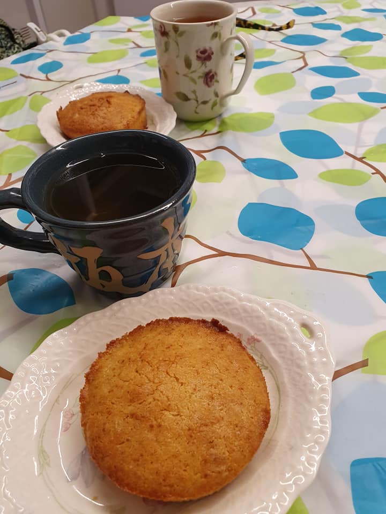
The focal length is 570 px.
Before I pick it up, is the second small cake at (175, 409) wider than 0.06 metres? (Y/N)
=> Y
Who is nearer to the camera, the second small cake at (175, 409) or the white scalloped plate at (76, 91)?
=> Going with the second small cake.
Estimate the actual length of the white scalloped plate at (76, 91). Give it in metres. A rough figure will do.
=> Estimated 0.13 metres.
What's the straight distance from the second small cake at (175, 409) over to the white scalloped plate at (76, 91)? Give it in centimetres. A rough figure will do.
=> I get 40 centimetres.
